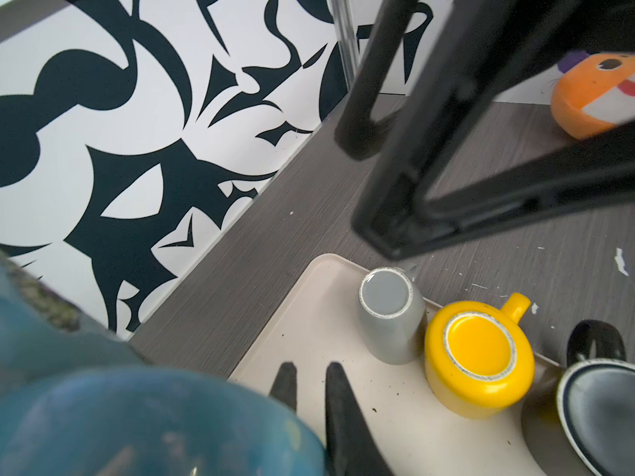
distance the point at (104, 293) and the point at (304, 375)
[inches] Format: JSON
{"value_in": 14.7}
Tell me how far into the scene the point at (367, 96) sits, measured from the camera. [inches] Format: JSON
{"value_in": 3.8}
Depth estimate for the point at (304, 375), please. [inches] Format: JSON
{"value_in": 13.7}
